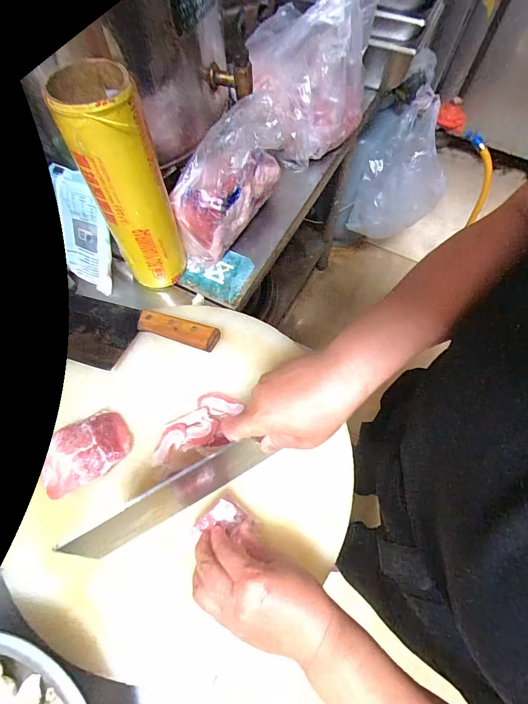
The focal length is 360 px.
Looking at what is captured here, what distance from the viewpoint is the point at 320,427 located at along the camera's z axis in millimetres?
279

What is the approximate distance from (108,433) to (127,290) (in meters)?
0.276

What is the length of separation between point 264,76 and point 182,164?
0.676 ft

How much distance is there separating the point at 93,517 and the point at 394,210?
1.145 m

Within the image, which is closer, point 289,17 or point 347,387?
point 347,387

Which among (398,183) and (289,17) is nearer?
(289,17)

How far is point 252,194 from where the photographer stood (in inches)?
21.53

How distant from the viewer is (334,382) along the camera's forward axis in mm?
278

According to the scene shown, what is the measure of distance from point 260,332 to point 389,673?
1.177ft

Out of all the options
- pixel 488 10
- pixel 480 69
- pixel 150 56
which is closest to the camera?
pixel 150 56

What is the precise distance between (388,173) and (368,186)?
0.065 meters

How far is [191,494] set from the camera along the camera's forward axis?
0.374 m

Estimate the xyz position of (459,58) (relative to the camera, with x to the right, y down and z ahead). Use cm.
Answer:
(57.5, -86.3, 105.1)

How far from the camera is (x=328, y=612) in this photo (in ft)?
0.955

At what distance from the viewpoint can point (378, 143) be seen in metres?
1.027

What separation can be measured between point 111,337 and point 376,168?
984 millimetres

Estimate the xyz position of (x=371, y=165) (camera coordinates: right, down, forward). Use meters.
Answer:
(0.327, -0.570, 1.089)

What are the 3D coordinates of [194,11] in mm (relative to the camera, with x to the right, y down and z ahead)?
(-84, -410, 430)

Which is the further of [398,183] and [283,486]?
[398,183]

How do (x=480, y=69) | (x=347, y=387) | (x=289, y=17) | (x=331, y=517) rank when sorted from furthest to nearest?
(x=480, y=69) → (x=289, y=17) → (x=331, y=517) → (x=347, y=387)

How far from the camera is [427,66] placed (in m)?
0.915

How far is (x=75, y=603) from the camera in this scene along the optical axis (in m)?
0.369

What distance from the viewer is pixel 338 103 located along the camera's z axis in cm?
59.3
